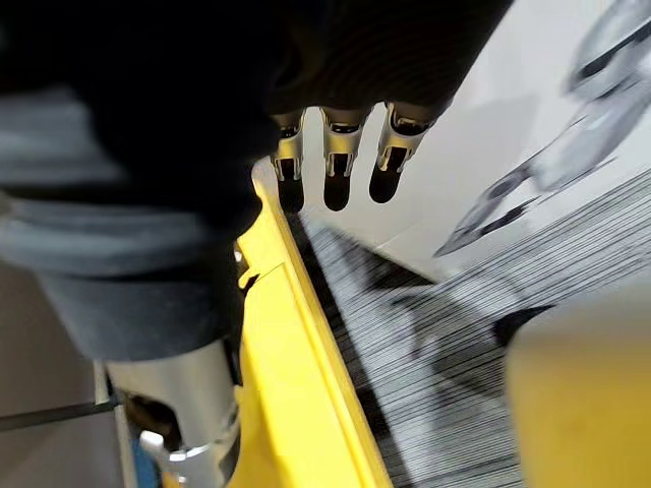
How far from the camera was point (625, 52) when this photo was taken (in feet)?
0.631

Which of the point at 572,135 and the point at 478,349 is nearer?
the point at 572,135

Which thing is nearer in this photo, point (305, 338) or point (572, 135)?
point (572, 135)

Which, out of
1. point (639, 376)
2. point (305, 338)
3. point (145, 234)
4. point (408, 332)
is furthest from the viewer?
point (408, 332)

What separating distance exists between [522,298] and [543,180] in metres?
0.273

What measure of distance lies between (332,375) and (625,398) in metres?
0.360

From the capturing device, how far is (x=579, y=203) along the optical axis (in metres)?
0.473

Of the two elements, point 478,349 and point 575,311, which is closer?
point 575,311

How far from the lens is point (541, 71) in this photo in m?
0.180

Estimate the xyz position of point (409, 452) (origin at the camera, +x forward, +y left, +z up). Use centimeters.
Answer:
(58.4, -17.9, -37.4)

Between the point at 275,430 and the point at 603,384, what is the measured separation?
1.379 feet

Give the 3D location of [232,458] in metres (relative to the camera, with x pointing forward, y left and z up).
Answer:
(0.083, 0.022, -0.054)

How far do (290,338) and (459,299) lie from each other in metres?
0.324

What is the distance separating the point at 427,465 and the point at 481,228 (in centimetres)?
45.1

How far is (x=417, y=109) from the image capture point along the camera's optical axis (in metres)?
0.085

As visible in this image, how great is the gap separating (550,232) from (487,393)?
0.960 ft

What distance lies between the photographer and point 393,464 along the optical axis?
0.598 m

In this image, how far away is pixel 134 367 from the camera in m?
0.058

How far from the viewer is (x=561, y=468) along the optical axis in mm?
109

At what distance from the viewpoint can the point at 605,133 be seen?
281 millimetres

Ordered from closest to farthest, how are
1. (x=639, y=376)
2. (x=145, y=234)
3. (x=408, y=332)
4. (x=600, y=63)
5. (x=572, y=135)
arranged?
(x=145, y=234) → (x=639, y=376) → (x=600, y=63) → (x=572, y=135) → (x=408, y=332)

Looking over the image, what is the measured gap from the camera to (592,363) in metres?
0.112

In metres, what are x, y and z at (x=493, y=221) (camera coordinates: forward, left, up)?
(0.390, -0.226, 0.044)
